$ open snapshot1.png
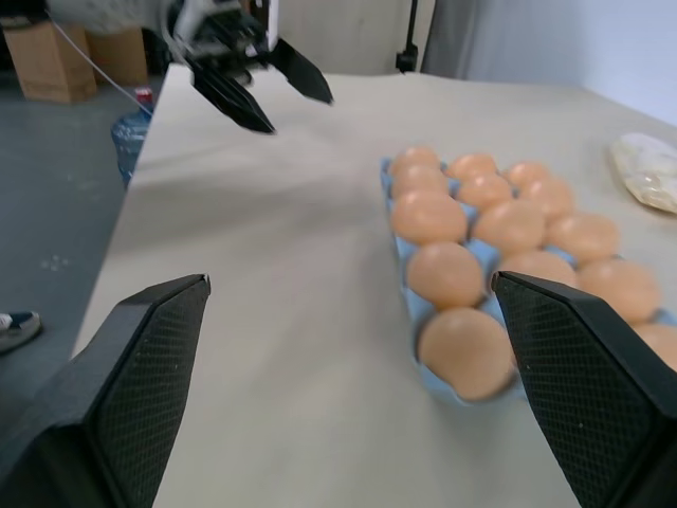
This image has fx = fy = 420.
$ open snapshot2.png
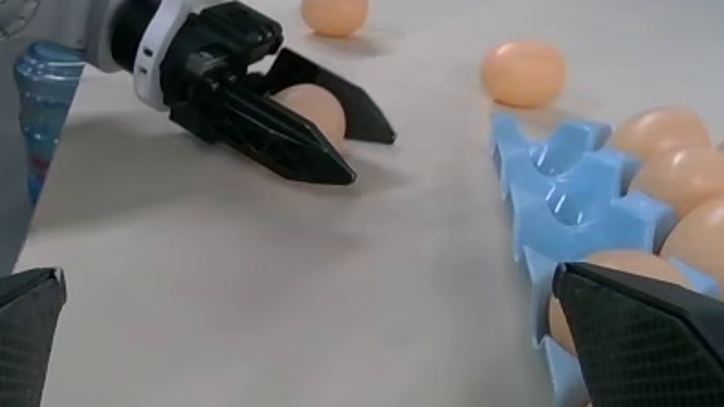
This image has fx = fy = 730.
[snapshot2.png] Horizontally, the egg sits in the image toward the right.
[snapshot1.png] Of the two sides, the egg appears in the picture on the right.
